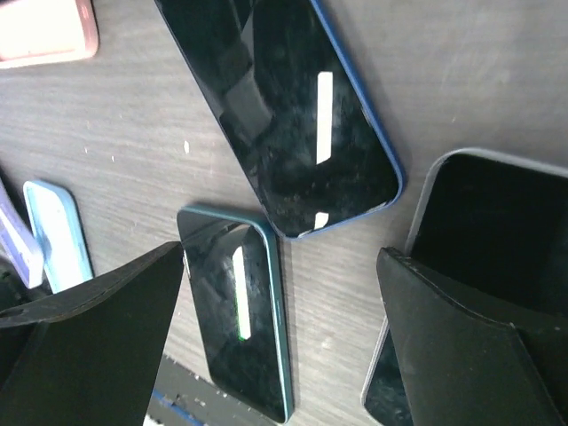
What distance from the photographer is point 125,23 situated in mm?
194

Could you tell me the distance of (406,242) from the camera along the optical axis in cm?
14.5

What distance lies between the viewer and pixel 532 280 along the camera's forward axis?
0.115 metres

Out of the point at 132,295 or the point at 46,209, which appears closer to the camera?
the point at 132,295

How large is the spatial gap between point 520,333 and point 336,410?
173mm

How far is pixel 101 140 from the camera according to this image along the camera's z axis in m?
0.246

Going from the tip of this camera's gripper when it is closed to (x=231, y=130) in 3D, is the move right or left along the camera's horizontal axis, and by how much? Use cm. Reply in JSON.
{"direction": "left", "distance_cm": 2.3}

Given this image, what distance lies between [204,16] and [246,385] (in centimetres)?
22.1

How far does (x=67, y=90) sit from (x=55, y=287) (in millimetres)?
222

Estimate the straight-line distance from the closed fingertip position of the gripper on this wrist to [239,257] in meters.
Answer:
0.047

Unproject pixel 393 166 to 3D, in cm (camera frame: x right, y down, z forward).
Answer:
(4.1, -1.7, 13.1)

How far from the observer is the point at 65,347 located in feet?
0.231

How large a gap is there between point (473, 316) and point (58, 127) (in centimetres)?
31.2

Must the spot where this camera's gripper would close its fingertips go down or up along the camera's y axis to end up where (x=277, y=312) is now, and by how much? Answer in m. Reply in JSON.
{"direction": "down", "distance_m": 0.037}

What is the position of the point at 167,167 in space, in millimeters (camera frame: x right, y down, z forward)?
(-73, -28, 215)

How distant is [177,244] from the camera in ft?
0.476

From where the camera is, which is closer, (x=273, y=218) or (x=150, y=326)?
(x=150, y=326)

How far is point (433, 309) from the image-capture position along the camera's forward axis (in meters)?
0.095

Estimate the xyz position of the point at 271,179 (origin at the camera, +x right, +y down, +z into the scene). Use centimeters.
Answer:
(-0.7, -1.5, 16.3)

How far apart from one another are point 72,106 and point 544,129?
28.3 cm

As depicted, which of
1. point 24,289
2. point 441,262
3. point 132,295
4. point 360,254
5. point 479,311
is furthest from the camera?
point 24,289

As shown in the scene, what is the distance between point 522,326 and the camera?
6.4 cm

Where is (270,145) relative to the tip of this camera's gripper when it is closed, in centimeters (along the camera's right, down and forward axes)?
(-0.4, -4.8, 0.7)

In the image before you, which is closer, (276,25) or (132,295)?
(132,295)

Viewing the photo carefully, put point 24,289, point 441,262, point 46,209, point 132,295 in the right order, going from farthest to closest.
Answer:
point 24,289 > point 46,209 > point 441,262 > point 132,295

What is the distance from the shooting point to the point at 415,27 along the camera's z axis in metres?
0.118

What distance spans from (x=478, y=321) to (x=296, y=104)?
0.103m
